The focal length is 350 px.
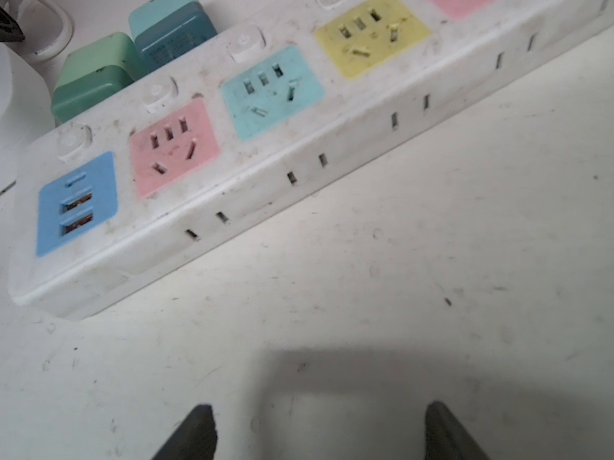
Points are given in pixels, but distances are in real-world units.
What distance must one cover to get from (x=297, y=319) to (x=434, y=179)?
7.0 centimetres

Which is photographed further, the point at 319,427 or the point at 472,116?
the point at 472,116

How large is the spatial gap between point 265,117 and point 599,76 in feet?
0.413

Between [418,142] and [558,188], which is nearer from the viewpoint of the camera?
[558,188]

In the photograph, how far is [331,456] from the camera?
4.06 inches

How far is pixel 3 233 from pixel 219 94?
147 mm

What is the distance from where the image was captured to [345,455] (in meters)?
0.102

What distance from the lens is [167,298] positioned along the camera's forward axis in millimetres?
142

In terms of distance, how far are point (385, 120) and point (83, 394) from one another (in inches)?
5.83

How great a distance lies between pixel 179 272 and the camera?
0.479 feet

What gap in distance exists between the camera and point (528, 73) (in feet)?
0.438

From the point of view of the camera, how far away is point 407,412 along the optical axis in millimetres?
101

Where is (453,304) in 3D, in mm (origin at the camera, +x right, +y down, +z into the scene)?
(47, 22, 110)

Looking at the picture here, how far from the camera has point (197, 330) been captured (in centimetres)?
13.3

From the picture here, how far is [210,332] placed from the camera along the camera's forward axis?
13.1 cm

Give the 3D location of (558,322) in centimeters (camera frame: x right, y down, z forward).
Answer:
(7.3, 2.5, 9.9)

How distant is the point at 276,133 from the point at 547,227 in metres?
0.094

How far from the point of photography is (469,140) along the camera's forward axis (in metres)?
0.131

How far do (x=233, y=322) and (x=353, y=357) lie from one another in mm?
46

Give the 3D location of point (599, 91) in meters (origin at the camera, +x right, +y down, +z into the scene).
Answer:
(0.108, -0.048, 0.124)

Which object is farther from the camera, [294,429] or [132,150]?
[132,150]
